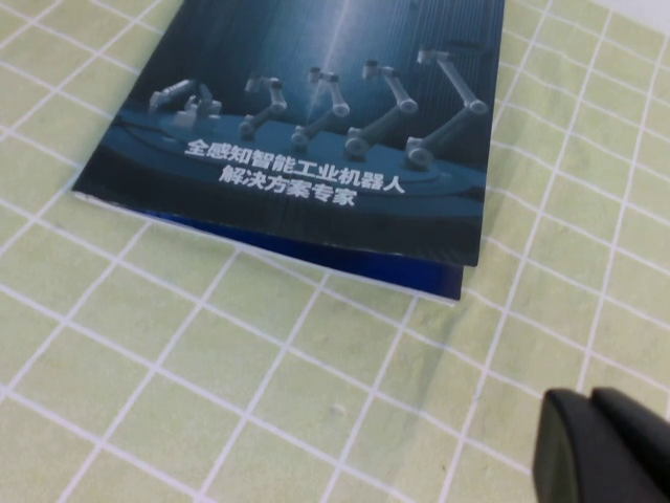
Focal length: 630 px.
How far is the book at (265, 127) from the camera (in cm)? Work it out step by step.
True size ≈ 22.3 cm
Opposite edges: (117, 113), (488, 150)
Apparent size = √((488 - 117)² + (150 - 113)²) = 373 px
Depth = focal length × true size / apparent size = 630 × 22.3 / 373 = 37.7 cm
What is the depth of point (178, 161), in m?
0.356
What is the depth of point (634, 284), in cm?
38.7
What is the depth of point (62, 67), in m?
0.384
